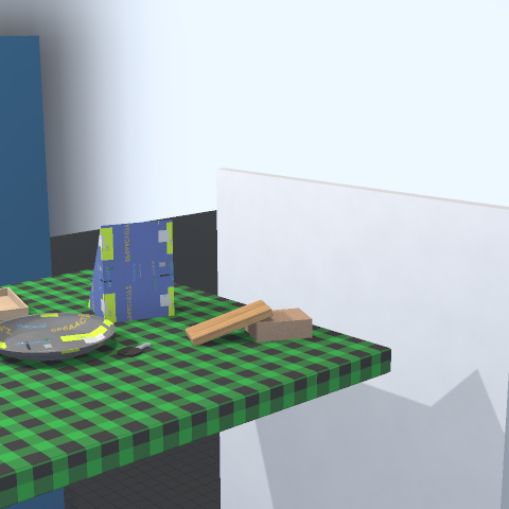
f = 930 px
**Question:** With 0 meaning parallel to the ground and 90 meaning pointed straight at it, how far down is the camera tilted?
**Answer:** 13 degrees

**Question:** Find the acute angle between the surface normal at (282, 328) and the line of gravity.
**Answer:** 90 degrees

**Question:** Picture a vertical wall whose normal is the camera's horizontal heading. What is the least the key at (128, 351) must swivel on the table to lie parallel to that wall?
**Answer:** 57 degrees

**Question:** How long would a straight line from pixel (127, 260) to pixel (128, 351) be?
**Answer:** 14.9 cm

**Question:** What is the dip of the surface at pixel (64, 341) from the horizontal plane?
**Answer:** 0 degrees

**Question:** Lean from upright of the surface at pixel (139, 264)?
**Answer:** 0 degrees

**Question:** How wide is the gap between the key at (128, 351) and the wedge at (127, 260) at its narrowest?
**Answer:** 9.9 cm

